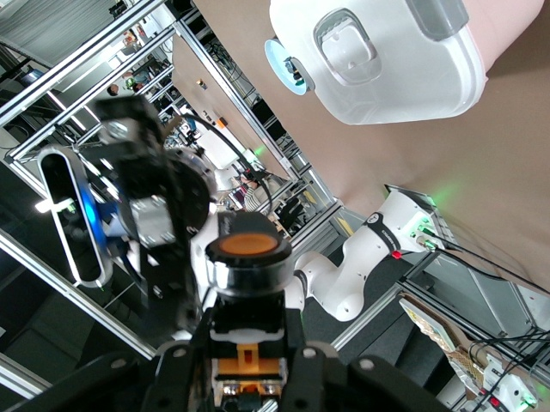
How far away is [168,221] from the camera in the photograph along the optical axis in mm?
247

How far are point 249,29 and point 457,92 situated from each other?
893mm

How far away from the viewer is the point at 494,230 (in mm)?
722

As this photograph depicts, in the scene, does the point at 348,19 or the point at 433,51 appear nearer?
the point at 433,51

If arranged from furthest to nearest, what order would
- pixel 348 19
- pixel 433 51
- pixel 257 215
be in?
pixel 348 19
pixel 433 51
pixel 257 215

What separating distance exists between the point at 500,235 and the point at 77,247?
2.588 feet

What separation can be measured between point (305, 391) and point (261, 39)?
1093mm

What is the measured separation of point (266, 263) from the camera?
4.99 inches

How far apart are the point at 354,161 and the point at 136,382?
1069 millimetres

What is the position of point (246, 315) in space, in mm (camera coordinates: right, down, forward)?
(-12, 42, 129)

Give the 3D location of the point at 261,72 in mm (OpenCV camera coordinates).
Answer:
(-58, -504, 1237)

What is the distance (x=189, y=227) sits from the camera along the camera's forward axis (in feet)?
0.878

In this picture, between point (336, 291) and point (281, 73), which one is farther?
point (281, 73)

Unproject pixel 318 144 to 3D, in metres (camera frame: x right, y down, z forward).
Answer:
(0.160, -0.243, 1.290)

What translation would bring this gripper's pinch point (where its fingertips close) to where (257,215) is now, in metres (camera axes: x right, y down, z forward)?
(0.000, -0.055, 0.027)

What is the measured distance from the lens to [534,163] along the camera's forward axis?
508 millimetres

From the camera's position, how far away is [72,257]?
0.875ft

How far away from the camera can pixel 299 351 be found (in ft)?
0.385

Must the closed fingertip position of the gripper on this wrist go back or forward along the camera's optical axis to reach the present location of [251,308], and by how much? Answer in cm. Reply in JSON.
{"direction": "back", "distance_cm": 3.3}

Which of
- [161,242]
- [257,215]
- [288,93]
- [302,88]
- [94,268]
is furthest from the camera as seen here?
[288,93]

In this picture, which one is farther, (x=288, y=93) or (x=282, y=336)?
(x=288, y=93)

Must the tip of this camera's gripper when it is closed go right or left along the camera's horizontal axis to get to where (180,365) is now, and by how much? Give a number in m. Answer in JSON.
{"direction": "left", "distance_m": 0.021}

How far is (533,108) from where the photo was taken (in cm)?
44.6

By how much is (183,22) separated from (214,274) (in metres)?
2.095

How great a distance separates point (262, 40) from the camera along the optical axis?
1.020m

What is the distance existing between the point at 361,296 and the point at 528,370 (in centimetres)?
82.9

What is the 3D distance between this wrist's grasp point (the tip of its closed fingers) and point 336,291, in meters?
0.781
